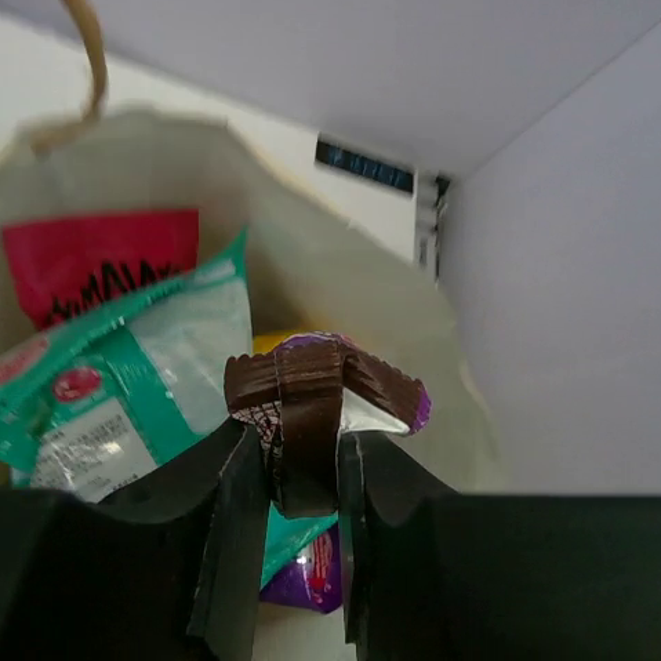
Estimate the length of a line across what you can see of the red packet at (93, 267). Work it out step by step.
True size ~ 7.5 cm
Endpoints: (12, 279), (196, 254)
Size in pixels = sqrt((196 - 12)**2 + (279 - 254)**2) = 186 px
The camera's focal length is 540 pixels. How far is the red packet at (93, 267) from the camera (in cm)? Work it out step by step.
Distance from the camera = focal length * true size / size in pixels = 540 * 7.5 / 186 = 21.8 cm
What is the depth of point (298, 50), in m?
0.448
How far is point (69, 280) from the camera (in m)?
0.205
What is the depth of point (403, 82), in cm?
47.0
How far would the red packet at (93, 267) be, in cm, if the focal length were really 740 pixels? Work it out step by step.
Distance from the camera = focal length * true size / size in pixels = 740 * 7.5 / 186 = 29.8 cm
